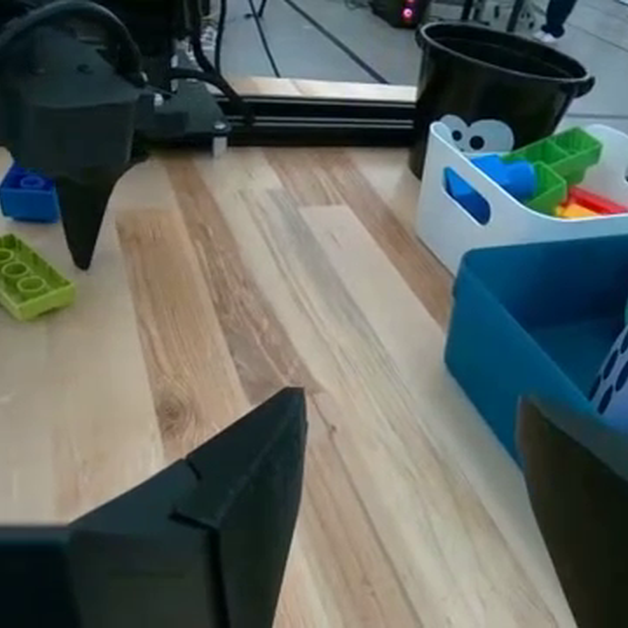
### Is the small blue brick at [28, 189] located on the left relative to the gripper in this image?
Yes.

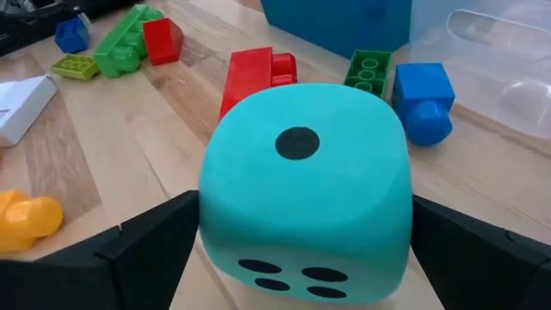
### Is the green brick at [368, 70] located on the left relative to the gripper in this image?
No.

